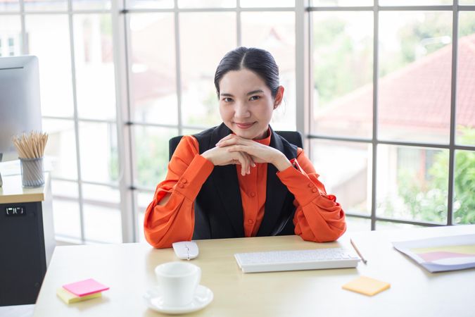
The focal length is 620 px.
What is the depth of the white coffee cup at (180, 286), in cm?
143.6
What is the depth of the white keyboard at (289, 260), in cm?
171.9
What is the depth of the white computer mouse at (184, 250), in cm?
180.9
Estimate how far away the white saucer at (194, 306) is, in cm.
146.8
